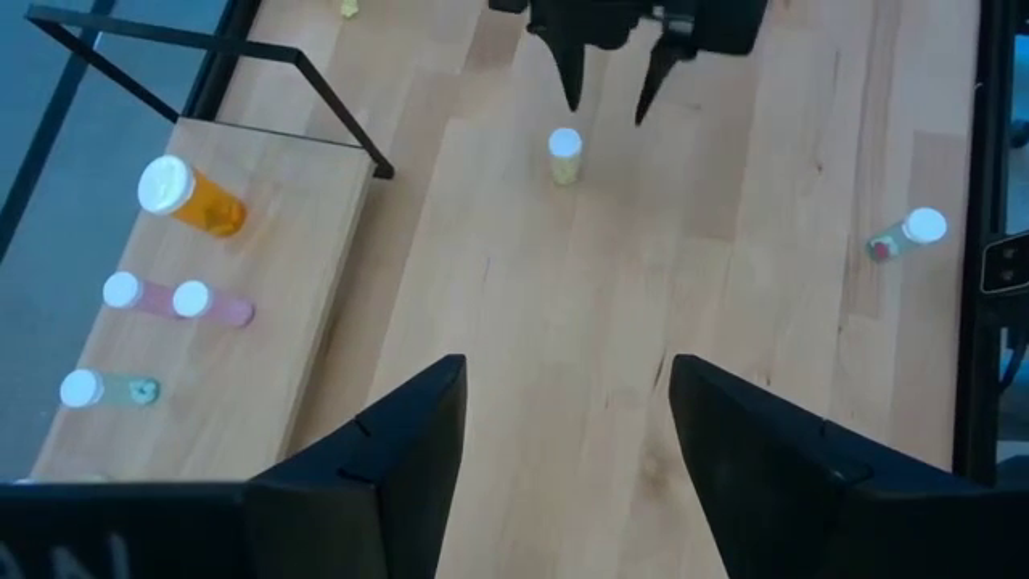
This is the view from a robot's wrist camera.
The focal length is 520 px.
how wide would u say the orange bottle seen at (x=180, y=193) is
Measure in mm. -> I'd estimate 38 mm.
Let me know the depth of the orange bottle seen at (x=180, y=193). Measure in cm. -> 38.1 cm or so.
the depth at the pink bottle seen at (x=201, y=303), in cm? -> I'd say 37.2 cm.
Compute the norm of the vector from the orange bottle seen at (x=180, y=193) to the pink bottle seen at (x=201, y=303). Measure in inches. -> Close to 3.3 in.
